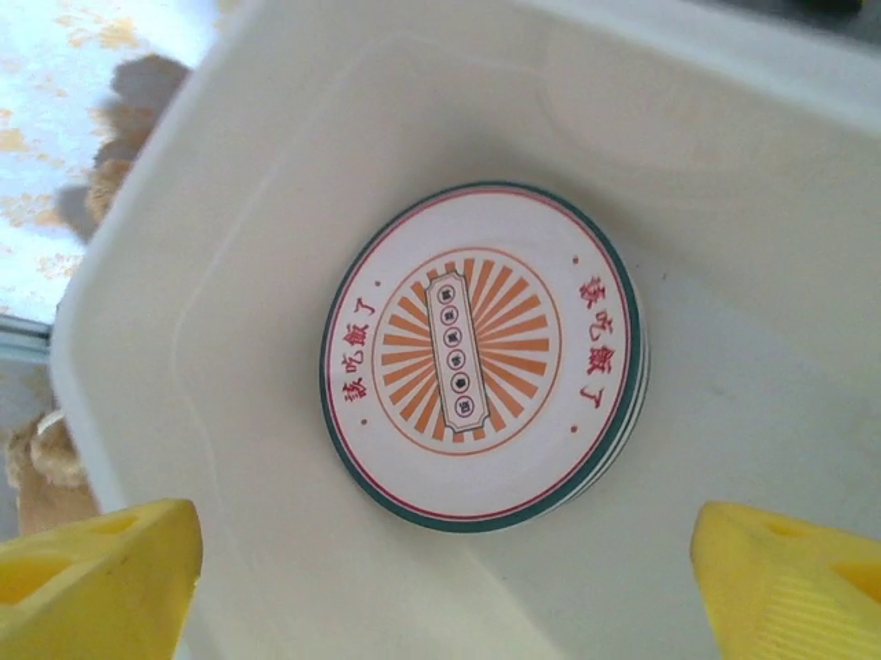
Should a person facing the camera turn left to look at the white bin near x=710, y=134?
yes
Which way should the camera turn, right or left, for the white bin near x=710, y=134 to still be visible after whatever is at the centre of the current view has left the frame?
right
